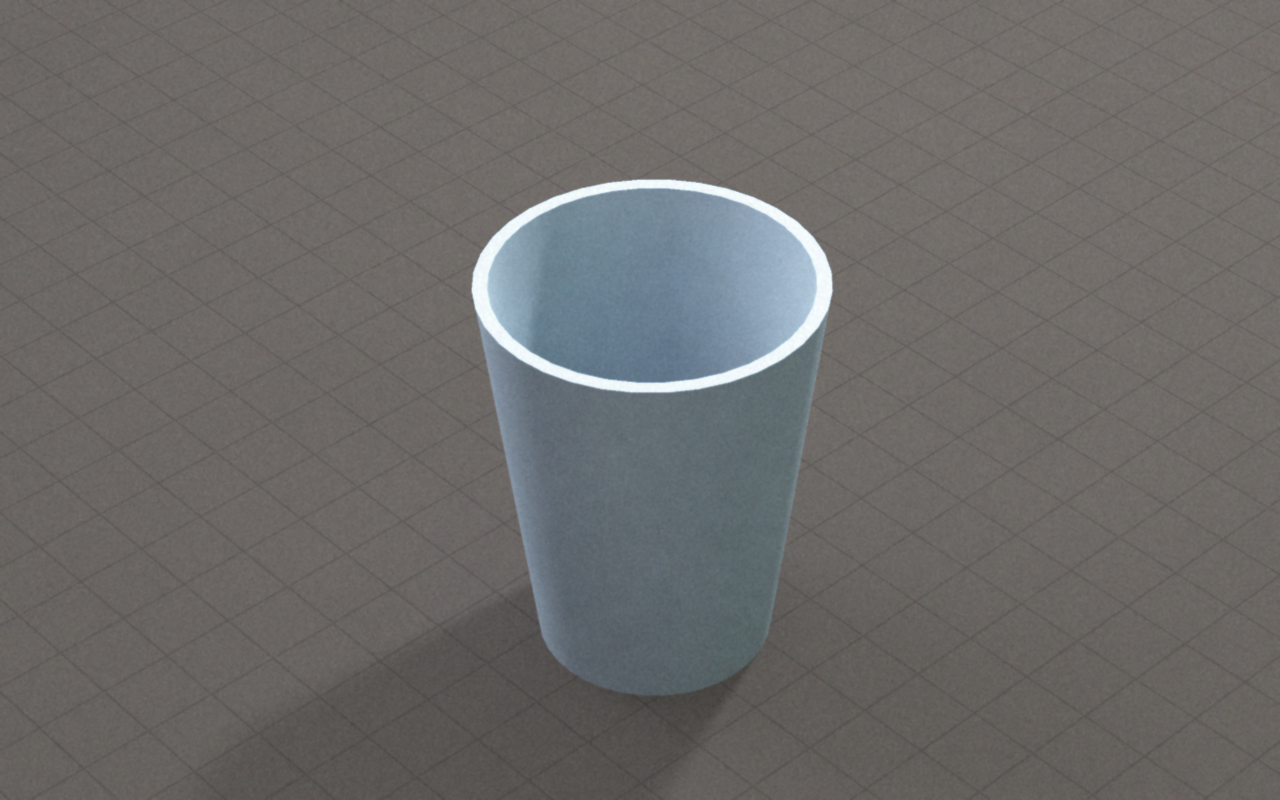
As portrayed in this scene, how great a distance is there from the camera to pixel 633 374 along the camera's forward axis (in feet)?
2.232

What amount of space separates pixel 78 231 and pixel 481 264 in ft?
0.675

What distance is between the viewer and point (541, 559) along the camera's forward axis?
2.146 ft

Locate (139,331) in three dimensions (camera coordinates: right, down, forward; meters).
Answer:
(-0.125, -0.017, 0.772)

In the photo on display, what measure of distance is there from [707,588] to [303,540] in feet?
0.364

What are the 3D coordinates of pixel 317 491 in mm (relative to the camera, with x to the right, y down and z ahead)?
(-75, 21, 722)

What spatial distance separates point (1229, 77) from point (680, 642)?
29.3cm

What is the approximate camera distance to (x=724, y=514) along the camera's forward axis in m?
0.631

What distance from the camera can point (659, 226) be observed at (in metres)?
0.661

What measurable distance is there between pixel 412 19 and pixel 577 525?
291mm

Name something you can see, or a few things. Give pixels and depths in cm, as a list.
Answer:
- cup (653, 464): 61.6 cm

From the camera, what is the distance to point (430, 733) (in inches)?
25.94

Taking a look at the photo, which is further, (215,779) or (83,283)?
(83,283)

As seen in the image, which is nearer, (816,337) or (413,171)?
(816,337)

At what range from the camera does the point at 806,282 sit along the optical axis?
64.0cm

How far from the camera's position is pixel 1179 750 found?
0.653 meters

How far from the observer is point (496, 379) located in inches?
24.69

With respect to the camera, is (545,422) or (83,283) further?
(83,283)
